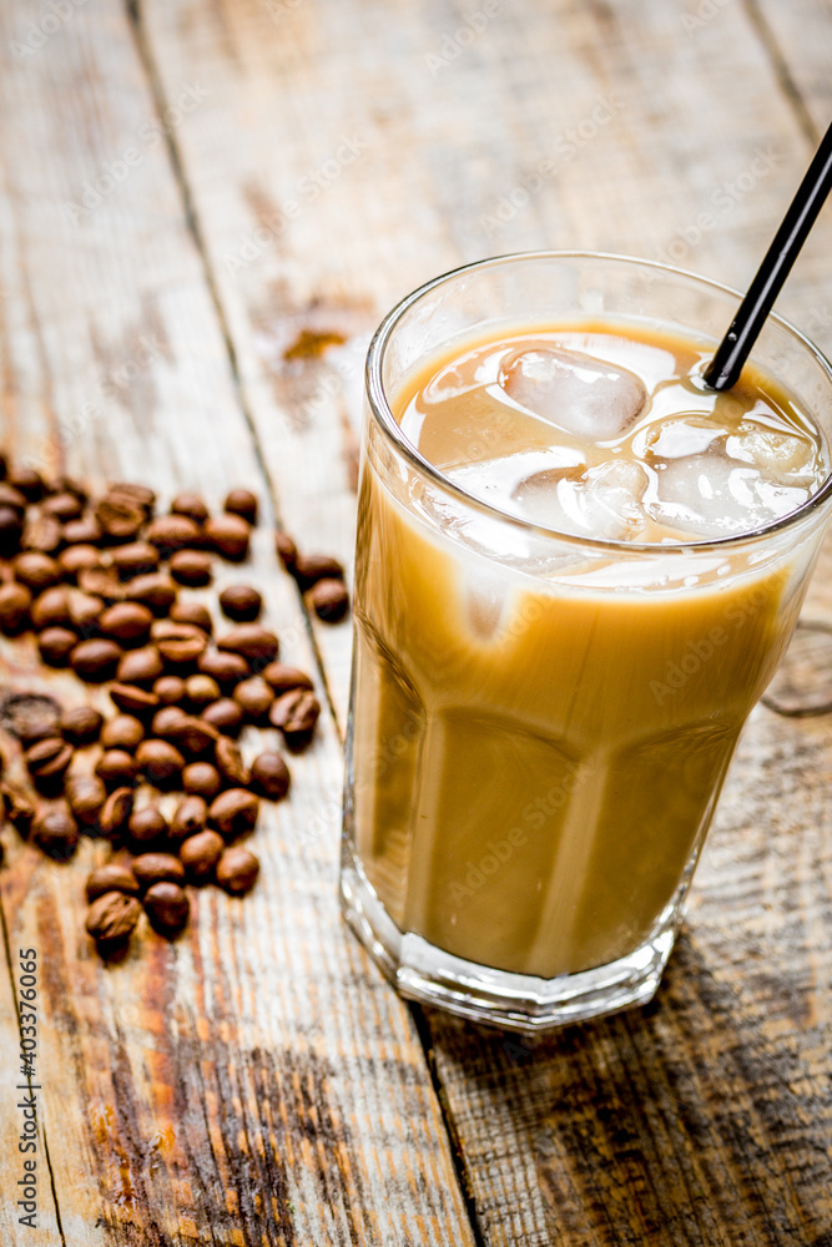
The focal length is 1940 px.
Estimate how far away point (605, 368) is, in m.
0.361
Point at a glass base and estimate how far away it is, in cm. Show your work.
Location: (500, 985)
Edge pixels: (358, 938), (650, 998)
Apparent size = sqrt((650 - 358)^2 + (998 - 938)^2) = 298 px
Physical size: about 6.0 cm
Depth = focal length * physical size / apparent size = 1940 * 6.0 / 298 = 39.1 cm
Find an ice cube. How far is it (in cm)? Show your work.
Location: (574, 390)
Edge pixels: (500, 368), (639, 412)
Apparent size = sqrt((639 - 500)^2 + (412 - 368)^2) = 146 px
Physical size: about 2.7 cm
Depth = focal length * physical size / apparent size = 1940 * 2.7 / 146 = 35.9 cm
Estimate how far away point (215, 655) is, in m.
0.443
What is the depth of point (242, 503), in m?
0.471
